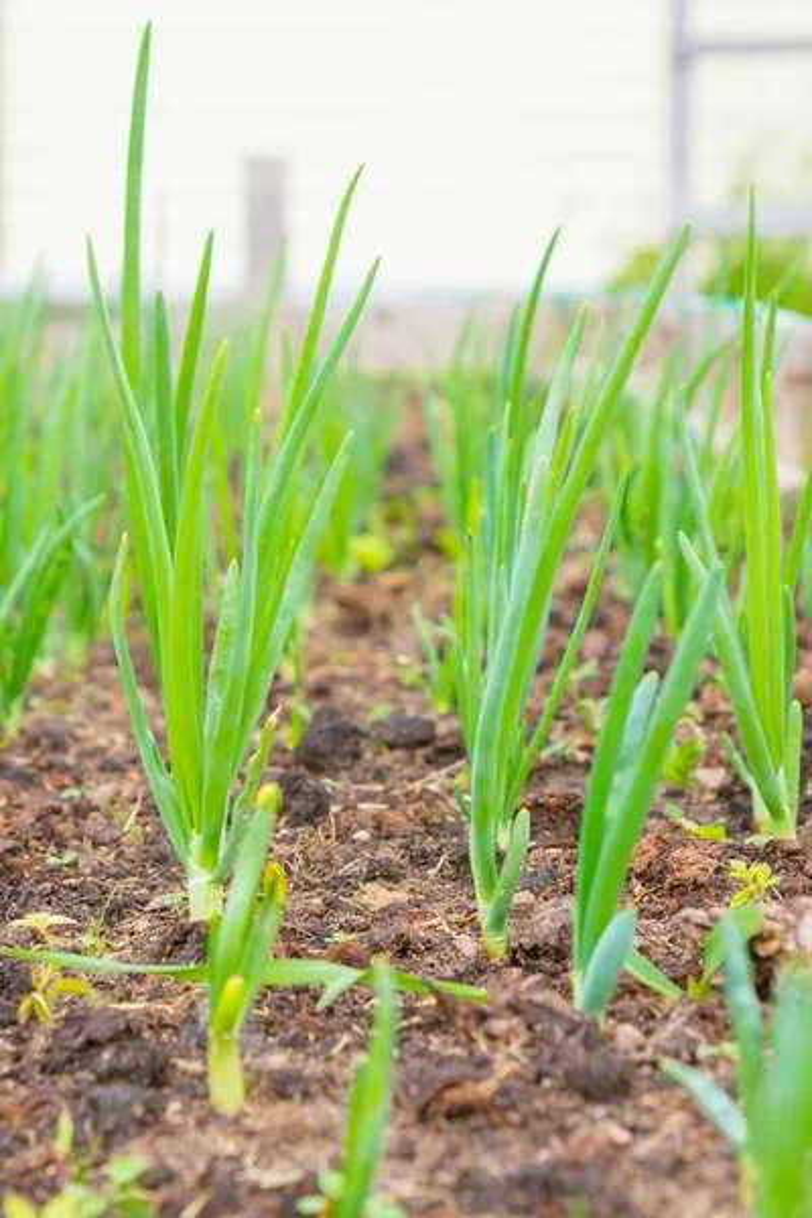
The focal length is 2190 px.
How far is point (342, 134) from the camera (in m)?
5.64
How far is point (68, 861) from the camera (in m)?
1.42
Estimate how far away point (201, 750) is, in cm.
127.2
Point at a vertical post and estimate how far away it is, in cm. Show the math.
Location: (262, 222)
Opposite edges: (254, 303), (266, 157)
Span in pixels = √((266 - 254)² + (303 - 157)²) = 146 px
Physical span ≈ 30.0 cm
Distance from the camera = focal length × physical span / span in pixels = 2190 × 30.0 / 146 = 450.0 cm
